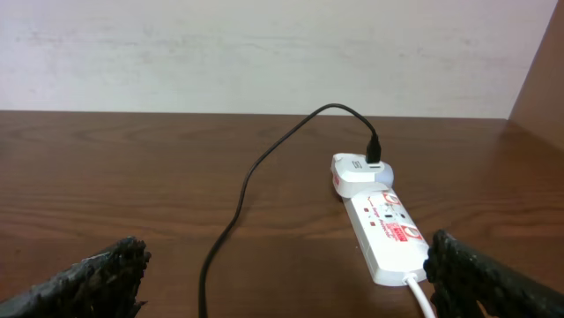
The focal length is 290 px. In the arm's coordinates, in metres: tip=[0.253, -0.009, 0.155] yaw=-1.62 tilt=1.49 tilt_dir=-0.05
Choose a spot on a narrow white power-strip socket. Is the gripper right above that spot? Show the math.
Narrow white power-strip socket: at (394, 246)
Spot straight below the gripper: below the image
Gap right in the image ≈ 0.112 m
Gap up in the image ≈ 0.136 m
Image right, in the arm's axes = (cos(yaw), sin(yaw)) = (cos(-1.62), sin(-1.62)) = (-0.049, -0.999)
Image up, in the arm's axes = (-sin(yaw), cos(yaw)) = (0.999, -0.049)
Move = gap right × image right + gap up × image up = 0.112 × (-0.049, -0.999) + 0.136 × (0.999, -0.049) = (0.130, -0.119) m
New position = tip + move = (0.253, -0.009) + (0.130, -0.119) = (0.383, -0.128) m
Length of the move = √(0.130² + (-0.119)²) = 0.176 m
Lined up (within 0.02 m)? 0.176 ≥ 0.02, so no
